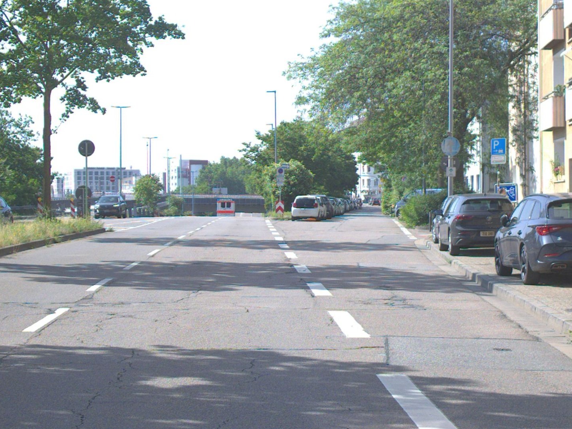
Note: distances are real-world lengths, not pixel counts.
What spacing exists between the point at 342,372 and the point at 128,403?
2.51 m

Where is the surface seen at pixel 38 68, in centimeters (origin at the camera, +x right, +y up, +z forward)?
(-760, 444, 4196)

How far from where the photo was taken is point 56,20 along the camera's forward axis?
4310cm

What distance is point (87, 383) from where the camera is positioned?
10772 millimetres

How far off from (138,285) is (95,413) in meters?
11.8

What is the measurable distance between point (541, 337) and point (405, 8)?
46.7 metres

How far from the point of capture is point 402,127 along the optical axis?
72.7 metres

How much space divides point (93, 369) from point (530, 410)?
3.79 metres

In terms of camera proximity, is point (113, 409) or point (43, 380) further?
point (43, 380)

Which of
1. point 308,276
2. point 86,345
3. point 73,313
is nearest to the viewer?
point 86,345

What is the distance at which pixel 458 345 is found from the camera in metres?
13.9

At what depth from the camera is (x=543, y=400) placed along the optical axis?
408 inches

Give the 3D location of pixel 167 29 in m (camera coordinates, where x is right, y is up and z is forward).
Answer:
(-3.84, 5.97, 44.34)

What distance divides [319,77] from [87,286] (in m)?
46.3

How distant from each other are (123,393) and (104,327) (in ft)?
16.9

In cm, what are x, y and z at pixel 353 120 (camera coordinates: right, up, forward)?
(299, 413, 6048)

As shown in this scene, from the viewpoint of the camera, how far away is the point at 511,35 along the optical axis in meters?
65.4

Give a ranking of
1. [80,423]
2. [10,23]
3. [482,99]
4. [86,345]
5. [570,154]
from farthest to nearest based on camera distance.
1. [482,99]
2. [570,154]
3. [10,23]
4. [86,345]
5. [80,423]

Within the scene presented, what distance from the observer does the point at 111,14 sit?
1625 inches

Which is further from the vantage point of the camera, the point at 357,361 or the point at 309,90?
the point at 309,90

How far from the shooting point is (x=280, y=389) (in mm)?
10656

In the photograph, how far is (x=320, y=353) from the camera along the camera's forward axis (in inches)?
511

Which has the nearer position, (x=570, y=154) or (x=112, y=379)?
(x=112, y=379)
